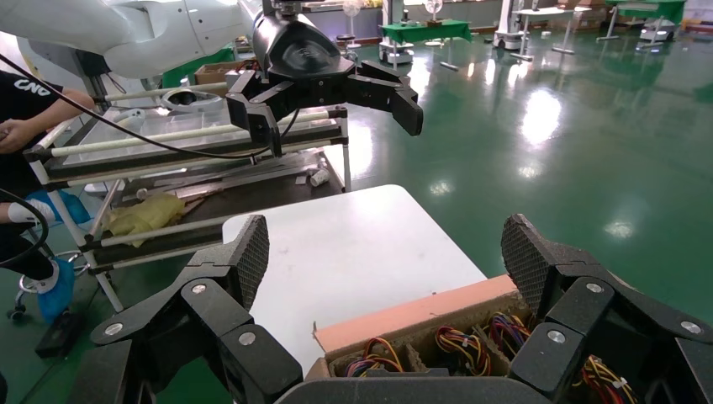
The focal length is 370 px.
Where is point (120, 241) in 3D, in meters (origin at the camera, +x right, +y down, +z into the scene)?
(-0.782, 0.114, 1.194)

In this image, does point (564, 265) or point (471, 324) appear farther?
point (471, 324)

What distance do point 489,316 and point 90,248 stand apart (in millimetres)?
1254

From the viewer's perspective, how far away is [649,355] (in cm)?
8.9

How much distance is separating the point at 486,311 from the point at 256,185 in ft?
4.49

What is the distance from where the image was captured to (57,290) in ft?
4.35

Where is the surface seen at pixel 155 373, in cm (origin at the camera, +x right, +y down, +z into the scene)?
(-5.1, 4.2, 9.1)

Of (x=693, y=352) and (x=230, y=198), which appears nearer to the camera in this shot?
(x=693, y=352)

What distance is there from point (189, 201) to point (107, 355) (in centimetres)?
155.2

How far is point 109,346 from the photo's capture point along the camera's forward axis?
3.12 inches

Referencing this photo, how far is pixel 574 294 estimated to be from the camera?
3.70 inches

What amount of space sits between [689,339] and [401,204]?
0.90 meters

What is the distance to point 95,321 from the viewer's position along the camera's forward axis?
1412 millimetres

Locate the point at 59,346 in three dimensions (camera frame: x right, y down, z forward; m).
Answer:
(-1.040, 0.486, 1.260)

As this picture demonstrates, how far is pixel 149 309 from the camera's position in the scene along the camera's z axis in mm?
92

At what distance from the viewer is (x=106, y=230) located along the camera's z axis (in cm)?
123.2

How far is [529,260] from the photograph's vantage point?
0.404 ft

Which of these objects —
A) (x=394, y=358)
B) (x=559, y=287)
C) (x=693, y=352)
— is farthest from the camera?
(x=394, y=358)

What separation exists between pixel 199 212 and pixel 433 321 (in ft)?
4.18

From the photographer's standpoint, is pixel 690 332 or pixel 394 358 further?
pixel 394 358

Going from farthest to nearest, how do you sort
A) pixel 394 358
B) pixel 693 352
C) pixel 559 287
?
1. pixel 394 358
2. pixel 559 287
3. pixel 693 352

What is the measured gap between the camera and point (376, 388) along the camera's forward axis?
6.3 centimetres

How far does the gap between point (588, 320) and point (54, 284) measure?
5.564 feet
